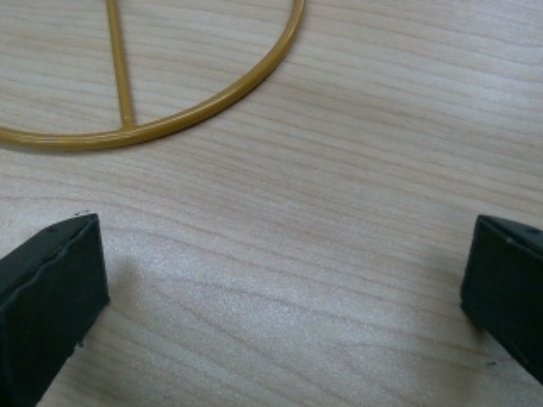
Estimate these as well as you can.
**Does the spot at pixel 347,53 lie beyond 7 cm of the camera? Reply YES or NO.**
YES

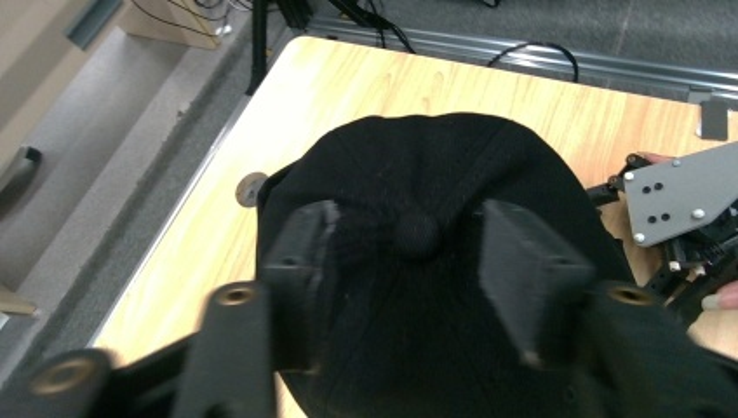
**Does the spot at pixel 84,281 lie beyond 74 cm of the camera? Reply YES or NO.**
YES

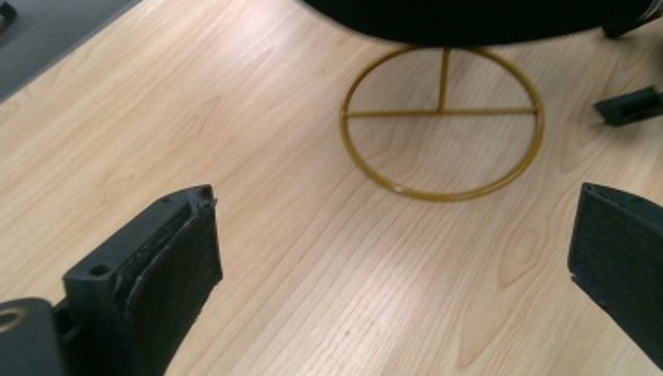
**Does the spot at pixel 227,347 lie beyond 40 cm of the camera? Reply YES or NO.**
NO

